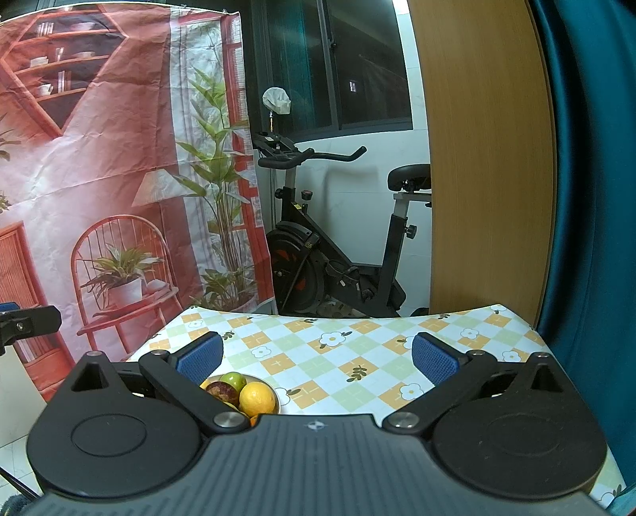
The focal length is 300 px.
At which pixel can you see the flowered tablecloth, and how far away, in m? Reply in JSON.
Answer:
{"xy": [358, 345], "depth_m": 0.594}

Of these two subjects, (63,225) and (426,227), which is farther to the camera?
(426,227)

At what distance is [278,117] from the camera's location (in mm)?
1787

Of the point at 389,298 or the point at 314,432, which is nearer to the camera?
the point at 314,432

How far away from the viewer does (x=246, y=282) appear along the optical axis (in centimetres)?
138.8

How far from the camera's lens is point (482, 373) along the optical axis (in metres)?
0.071

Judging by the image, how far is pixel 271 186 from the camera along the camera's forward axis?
1.779 m

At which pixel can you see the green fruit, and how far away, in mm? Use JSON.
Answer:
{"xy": [233, 380], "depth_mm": 460}

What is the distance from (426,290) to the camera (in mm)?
1397

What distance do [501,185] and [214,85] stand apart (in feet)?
3.834

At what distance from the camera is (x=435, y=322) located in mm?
630

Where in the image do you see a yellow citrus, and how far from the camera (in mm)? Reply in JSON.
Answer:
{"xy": [257, 398], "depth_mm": 409}

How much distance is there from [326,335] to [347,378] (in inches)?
6.06

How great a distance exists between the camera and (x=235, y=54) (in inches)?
43.37

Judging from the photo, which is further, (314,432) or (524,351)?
(524,351)

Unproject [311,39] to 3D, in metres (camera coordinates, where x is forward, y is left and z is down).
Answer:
(1.477, 0.024, -1.419)

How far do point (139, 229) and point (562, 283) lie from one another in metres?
1.316

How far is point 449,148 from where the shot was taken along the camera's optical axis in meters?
0.609

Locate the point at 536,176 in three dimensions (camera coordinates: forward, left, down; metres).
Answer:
(0.494, -0.481, -0.191)

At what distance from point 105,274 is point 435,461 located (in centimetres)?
113.5
